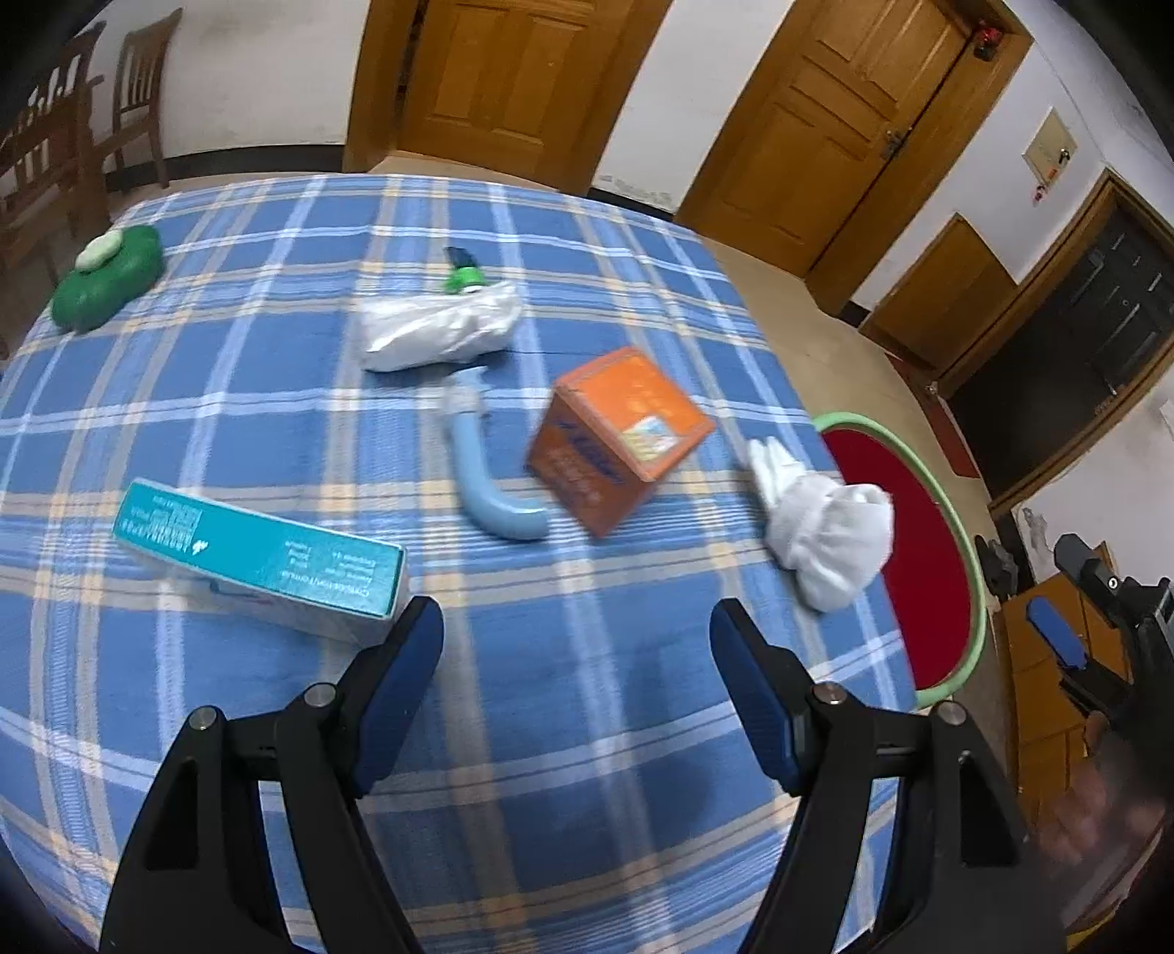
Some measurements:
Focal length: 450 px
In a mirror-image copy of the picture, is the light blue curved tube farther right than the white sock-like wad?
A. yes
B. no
A. yes
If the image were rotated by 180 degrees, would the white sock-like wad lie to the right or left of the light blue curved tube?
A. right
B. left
B. left
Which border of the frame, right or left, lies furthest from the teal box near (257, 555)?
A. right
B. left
A. right
